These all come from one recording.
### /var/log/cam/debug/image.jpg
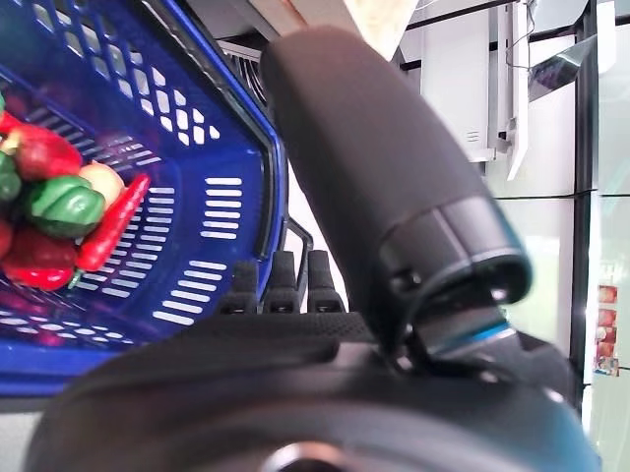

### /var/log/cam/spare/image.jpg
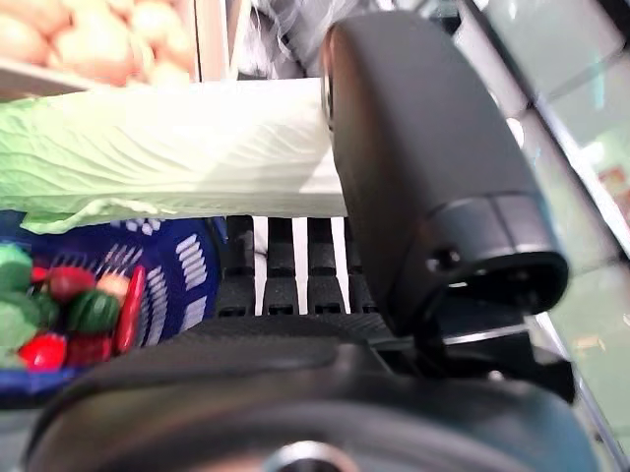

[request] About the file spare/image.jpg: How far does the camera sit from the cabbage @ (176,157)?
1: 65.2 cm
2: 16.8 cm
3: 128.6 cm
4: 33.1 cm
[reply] 2
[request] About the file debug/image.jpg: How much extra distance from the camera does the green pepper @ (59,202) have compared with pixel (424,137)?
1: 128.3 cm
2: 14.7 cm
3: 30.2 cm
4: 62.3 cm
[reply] 3
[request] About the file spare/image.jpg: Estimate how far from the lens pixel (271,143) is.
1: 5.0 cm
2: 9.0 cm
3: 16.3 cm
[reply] 3
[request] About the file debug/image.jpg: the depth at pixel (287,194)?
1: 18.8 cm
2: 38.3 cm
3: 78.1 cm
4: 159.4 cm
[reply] 2
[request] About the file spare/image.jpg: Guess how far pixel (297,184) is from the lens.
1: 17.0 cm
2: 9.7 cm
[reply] 1
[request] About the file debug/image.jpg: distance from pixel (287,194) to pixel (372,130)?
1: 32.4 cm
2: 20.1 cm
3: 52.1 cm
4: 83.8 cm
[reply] 1
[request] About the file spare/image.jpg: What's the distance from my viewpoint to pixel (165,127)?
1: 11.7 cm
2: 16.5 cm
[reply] 2
